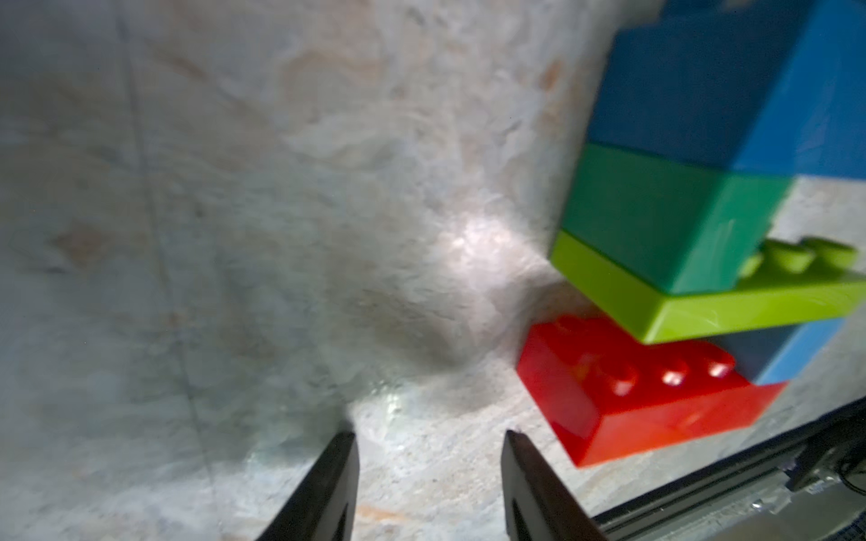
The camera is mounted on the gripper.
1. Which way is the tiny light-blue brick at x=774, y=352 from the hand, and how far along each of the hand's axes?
right by 0.084 metres, up by 0.040 metres, back by 0.005 metres
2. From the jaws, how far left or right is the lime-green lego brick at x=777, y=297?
right by 0.072 metres
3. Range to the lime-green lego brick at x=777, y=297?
0.062 metres
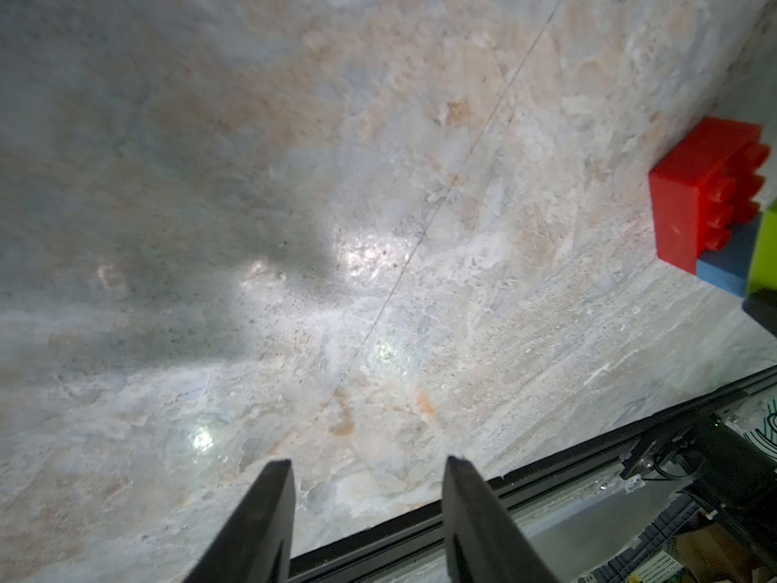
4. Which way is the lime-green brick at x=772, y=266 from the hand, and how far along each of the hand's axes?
right by 0.161 metres, up by 0.031 metres, forward by 0.062 metres
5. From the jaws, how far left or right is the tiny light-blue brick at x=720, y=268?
right by 0.156 metres
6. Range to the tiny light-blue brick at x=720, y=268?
0.152 metres
